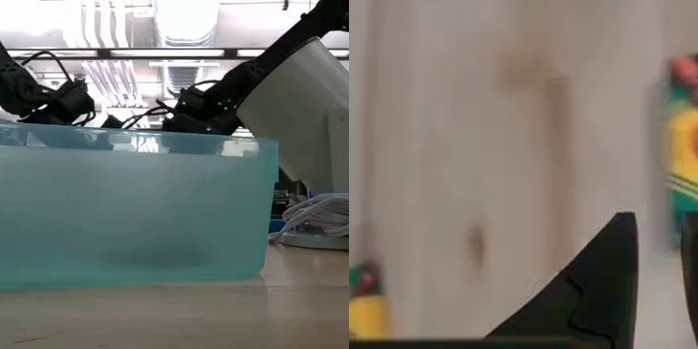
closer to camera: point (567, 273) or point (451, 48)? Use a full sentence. In the depth comparison of point (567, 273) and point (451, 48), the closer one is point (567, 273).
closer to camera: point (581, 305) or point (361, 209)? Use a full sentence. In the depth comparison of point (581, 305) and point (361, 209), the closer one is point (581, 305).
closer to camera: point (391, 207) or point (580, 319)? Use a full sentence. In the depth comparison of point (391, 207) and point (580, 319), the closer one is point (580, 319).
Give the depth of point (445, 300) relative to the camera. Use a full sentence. Relative to the camera, point (445, 300) sits at a depth of 22 centimeters.
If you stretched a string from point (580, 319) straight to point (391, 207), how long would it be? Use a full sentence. Taking depth into account, point (580, 319) and point (391, 207) are 20 centimeters apart.
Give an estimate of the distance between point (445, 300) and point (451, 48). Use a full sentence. Between point (445, 300) and point (451, 48), the distance is 12 centimeters.
